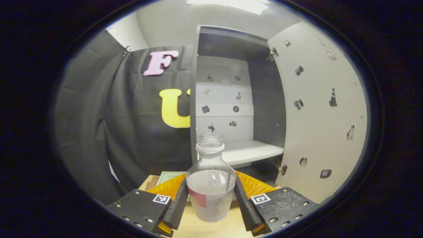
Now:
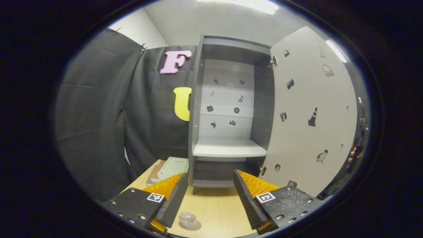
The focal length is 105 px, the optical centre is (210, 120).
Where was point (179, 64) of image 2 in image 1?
[165, 65]
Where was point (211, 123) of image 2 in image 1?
[208, 126]
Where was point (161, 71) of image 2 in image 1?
[145, 73]
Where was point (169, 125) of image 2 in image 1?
[156, 134]
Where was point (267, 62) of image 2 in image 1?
[266, 54]
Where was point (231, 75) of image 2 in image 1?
[225, 71]
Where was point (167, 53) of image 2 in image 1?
[152, 53]
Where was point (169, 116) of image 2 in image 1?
[155, 124]
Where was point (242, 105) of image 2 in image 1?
[241, 103]
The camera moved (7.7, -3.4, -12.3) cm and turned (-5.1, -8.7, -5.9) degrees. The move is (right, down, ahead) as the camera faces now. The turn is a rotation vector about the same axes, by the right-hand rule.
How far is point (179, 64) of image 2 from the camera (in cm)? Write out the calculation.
Same point in image 1: (165, 65)
Lens distortion: too large to triangulate
Depth ≈ 87.7 cm
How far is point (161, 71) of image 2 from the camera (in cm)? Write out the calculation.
Same point in image 1: (145, 73)
Lens distortion: too large to triangulate
Depth ≈ 85.9 cm
